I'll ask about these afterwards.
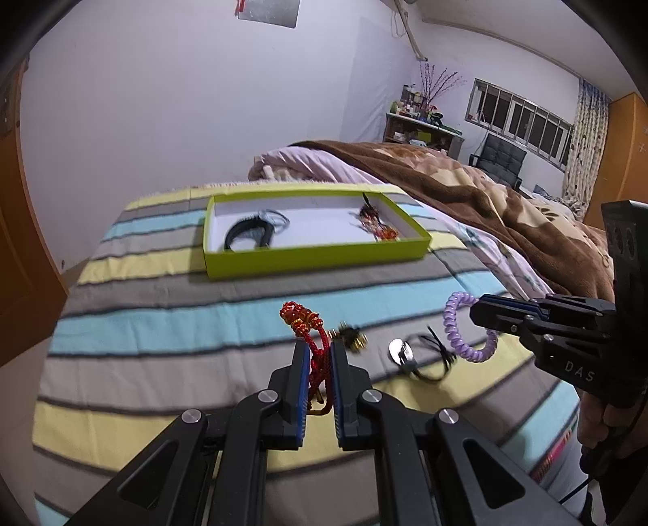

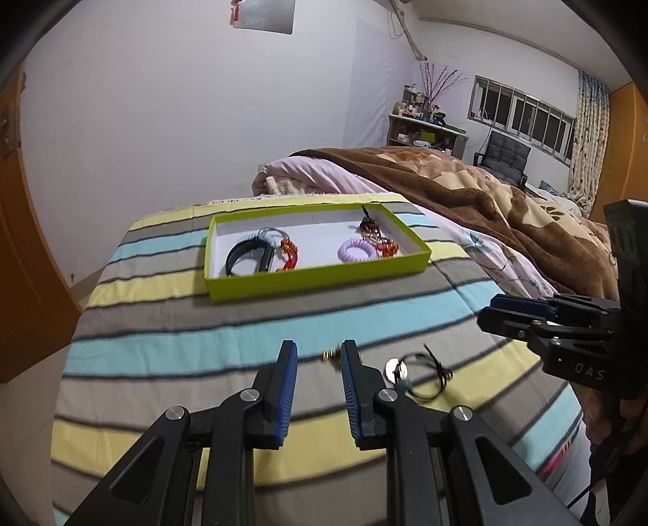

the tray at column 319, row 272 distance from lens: 26.6 centimeters.
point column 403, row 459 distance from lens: 5.0 centimeters.
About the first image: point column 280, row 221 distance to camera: 34.2 centimeters.
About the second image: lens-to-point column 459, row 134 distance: 174.6 centimeters.
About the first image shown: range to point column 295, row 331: 12.9 centimeters.
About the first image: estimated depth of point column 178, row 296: 21.7 centimeters.
